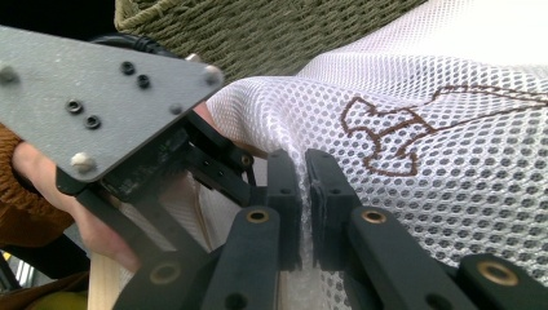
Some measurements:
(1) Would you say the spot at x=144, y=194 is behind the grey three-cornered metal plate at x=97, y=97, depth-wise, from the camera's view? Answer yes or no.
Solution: yes
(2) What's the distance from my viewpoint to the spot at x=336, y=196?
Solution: It's roughly 77 mm from the lens.
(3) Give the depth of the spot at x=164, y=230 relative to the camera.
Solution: 140 mm or so.
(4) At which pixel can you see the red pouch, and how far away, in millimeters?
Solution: This photo doesn't show any red pouch.
